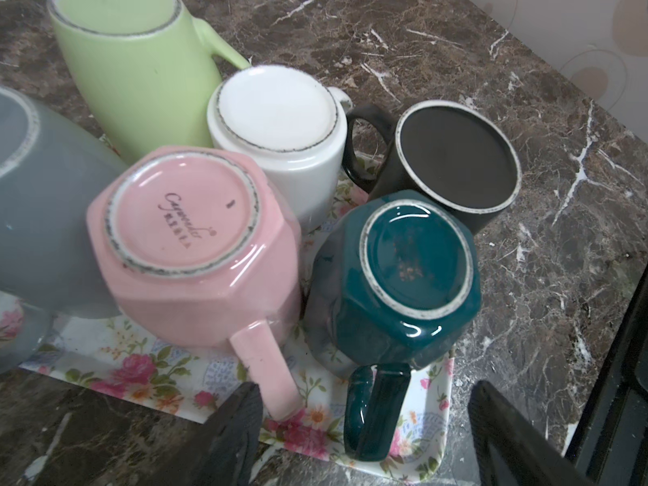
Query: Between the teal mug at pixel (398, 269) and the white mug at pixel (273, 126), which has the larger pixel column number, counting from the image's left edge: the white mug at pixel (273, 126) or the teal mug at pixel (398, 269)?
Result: the teal mug
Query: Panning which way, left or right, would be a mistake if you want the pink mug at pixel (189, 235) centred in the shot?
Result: right
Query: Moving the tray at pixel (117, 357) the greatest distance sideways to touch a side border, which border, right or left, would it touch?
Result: right
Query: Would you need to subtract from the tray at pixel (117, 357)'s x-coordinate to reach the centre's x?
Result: no
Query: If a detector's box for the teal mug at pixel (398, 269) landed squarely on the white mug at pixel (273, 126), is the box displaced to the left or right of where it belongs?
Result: left
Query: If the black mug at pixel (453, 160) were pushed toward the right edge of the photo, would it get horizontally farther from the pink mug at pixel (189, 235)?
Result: yes
